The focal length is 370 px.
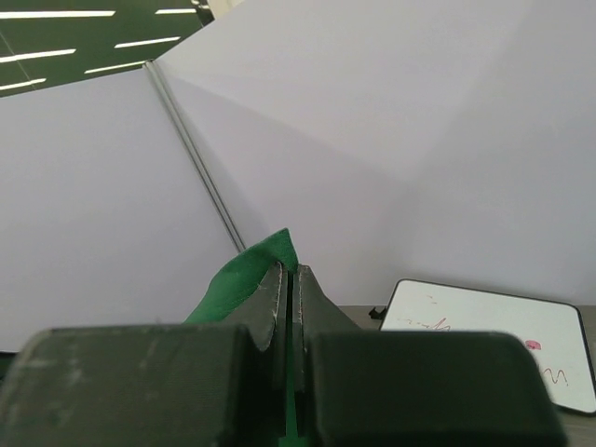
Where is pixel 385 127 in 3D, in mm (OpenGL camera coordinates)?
(202, 227, -859)

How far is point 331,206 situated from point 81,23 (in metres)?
2.591

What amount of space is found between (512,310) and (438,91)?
0.540 meters

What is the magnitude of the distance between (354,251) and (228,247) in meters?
0.442

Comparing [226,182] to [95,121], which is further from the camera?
[226,182]

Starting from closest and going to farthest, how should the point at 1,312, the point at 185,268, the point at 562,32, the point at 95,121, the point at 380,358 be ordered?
the point at 380,358 < the point at 562,32 < the point at 1,312 < the point at 95,121 < the point at 185,268

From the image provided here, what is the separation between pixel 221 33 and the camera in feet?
3.090

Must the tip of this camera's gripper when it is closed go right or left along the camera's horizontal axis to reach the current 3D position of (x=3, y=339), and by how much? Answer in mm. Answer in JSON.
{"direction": "left", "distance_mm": 601}

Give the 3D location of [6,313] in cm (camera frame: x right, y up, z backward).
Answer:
(-60.5, -18.6, -74.4)

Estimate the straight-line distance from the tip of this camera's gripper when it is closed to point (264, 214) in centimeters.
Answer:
104.7

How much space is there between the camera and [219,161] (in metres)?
1.165

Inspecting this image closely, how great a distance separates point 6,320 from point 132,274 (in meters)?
0.285

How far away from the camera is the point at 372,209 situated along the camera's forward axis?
99.0cm

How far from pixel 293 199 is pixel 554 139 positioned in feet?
2.155

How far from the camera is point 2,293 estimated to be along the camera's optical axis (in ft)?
2.434

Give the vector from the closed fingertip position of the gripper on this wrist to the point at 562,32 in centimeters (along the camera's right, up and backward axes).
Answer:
(45.9, 35.0, -47.8)

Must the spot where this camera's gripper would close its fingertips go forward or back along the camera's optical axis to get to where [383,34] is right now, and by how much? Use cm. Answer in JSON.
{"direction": "forward", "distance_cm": 61.4}

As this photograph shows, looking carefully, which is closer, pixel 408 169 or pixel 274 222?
pixel 408 169

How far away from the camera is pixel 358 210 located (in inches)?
39.86

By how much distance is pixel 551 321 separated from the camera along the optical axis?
2.668ft

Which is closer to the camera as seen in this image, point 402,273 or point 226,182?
point 402,273

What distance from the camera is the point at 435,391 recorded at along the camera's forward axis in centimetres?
3.1

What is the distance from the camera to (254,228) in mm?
1243

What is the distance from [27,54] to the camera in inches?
89.28

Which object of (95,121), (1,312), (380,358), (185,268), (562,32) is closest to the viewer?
(380,358)

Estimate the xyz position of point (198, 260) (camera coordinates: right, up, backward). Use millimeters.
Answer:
(-318, -117, -1153)

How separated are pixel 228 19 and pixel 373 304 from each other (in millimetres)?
916
